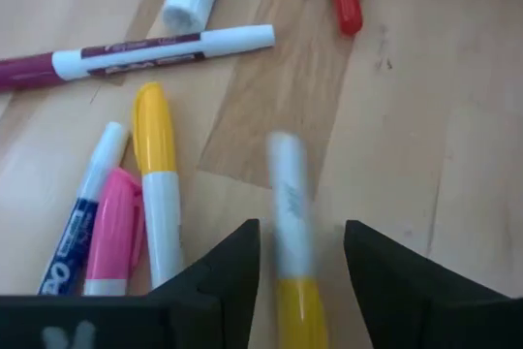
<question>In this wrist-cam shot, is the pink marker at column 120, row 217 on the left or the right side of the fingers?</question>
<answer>Going by the photo, left.</answer>
